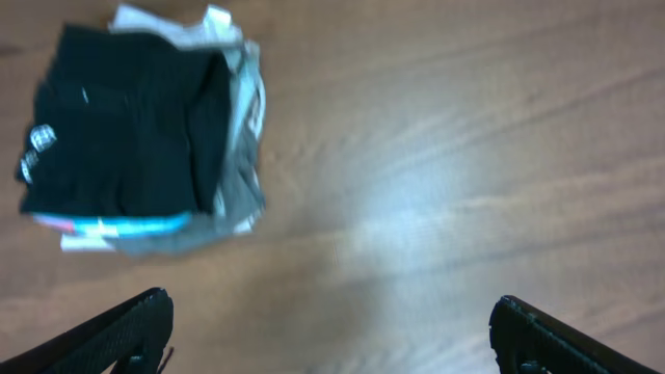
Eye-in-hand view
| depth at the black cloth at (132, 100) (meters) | 0.360 |
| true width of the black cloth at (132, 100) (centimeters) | 20.9 |
